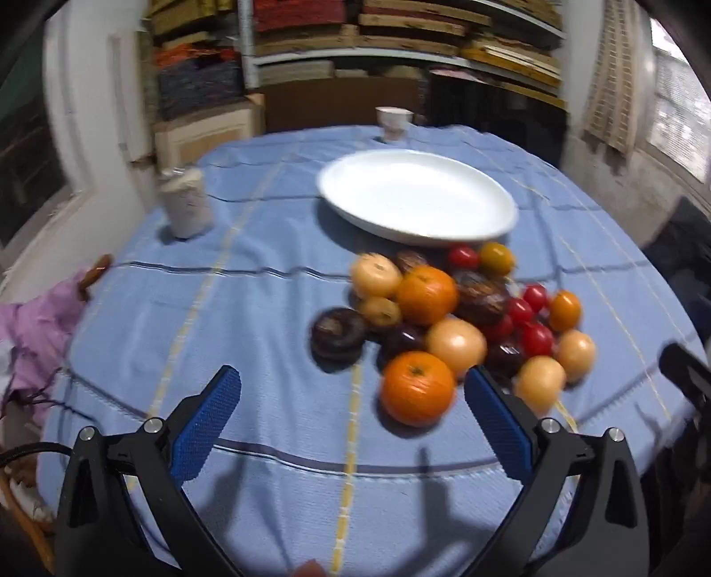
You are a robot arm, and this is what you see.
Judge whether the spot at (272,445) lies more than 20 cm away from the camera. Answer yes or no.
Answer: No.
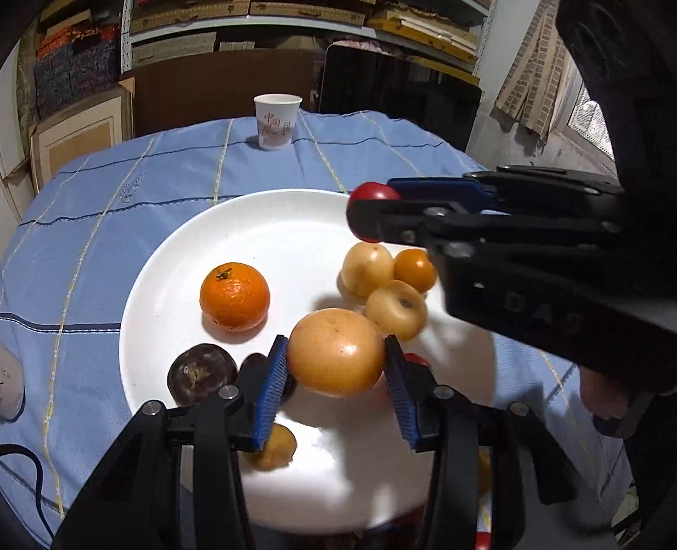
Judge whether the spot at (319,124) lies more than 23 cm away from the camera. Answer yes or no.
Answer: Yes.
